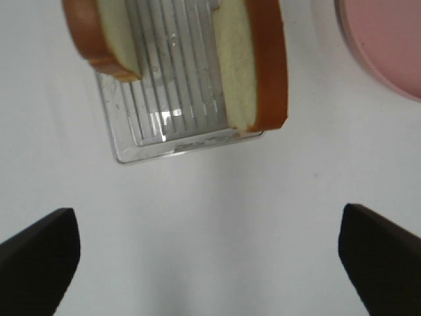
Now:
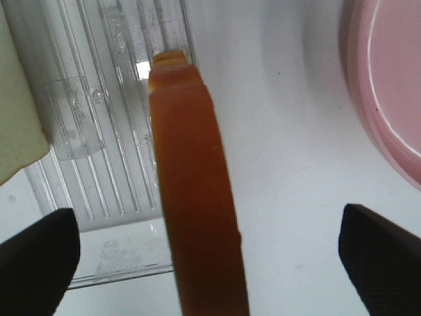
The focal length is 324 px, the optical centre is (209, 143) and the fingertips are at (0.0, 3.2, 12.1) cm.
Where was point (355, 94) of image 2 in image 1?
[348, 35]
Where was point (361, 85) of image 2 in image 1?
[350, 24]
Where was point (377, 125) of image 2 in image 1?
[365, 55]
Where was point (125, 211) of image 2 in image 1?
[188, 127]
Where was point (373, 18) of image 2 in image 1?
out of view
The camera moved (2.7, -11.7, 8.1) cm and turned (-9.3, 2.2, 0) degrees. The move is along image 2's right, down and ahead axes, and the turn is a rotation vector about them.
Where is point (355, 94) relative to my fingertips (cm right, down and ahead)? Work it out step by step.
Same point in image 1: (348, 35)
Lens distortion: small
Without the rotation = (348, 35) rotated by (9.3, -2.2, 0) degrees = (343, -25)
Disparity in y = -25 - 94 = -119 px
Pixels from centre = -25 - 143 = -168 px
Depth = (focal length · move down - pixels from centre · move ahead) / disparity = (324 · (-11.7) - (-168) · 8.1) / (-119) = (-3790.8 - (-1360.8)) / (-119) = -2430 / (-119) = 20.4 cm
Right of the camera = (x - centre x) · depth / focal length = (355 - 209) · 20.4 / 324 = 9.2 cm
Down from the camera = (y - centre y) · depth / focal length = (94 - 143) · 20.4 / 324 = -3.1 cm
From the fingertips = (right, down, depth) - fingertips = (9.2, -3.1, 20.4) - (0.0, 3.2, 12.1) = (9.2, -6.3, 8.3) cm
Would the fingertips close on that exact spot? no
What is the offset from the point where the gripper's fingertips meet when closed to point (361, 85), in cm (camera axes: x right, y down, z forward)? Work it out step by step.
Same point in image 1: (350, 24)
Lens distortion: small
Without the rotation = (350, 24) rotated by (9.3, -2.2, 0) degrees = (346, -37)
Disparity in y = -37 - 85 = -122 px
Pixels from centre = -37 - 143 = -180 px
Depth = (focal length · move down - pixels from centre · move ahead) / disparity = (324 · (-11.7) - (-180) · 8.1) / (-122) = (-3790.8 - (-1458)) / (-122) = -2332.8 / (-122) = 19.1 cm
Right of the camera = (x - centre x) · depth / focal length = (361 - 209) · 19.1 / 324 = 9.0 cm
Down from the camera = (y - centre y) · depth / focal length = (85 - 143) · 19.1 / 324 = -3.4 cm
From the fingertips = (right, down, depth) - fingertips = (9.0, -3.4, 19.1) - (0.0, 3.2, 12.1) = (9.0, -6.6, 7.0) cm
Would the fingertips close on that exact spot? no
